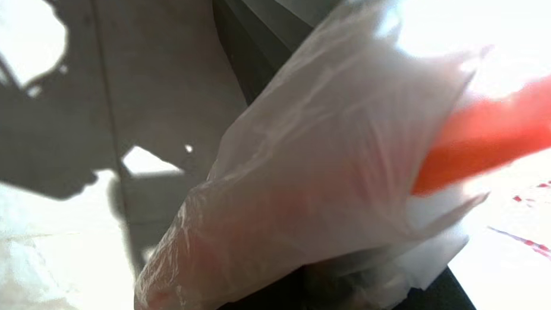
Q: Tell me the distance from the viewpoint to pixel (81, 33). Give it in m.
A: 0.321 m.
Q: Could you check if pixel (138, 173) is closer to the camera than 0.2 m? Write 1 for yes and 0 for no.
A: 0
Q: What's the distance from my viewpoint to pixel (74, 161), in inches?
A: 14.1 in.
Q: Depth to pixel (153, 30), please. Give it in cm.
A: 33.5 cm.
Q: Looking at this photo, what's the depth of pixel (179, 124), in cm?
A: 37.2 cm.
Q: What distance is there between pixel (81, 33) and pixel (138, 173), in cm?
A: 13.6 cm.
